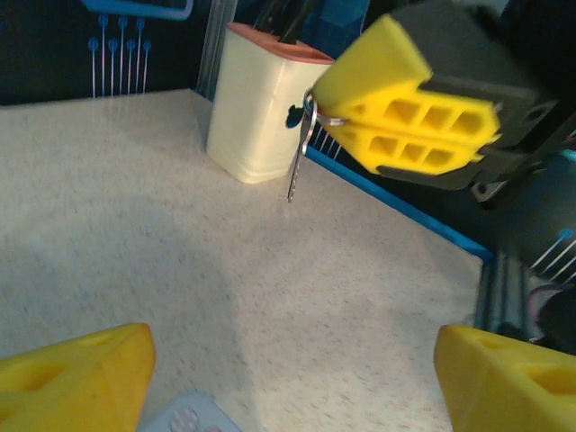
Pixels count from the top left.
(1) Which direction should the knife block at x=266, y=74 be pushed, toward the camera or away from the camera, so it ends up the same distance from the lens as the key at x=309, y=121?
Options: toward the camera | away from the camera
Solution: toward the camera
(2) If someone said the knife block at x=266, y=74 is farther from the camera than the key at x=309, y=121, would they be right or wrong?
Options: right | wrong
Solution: right
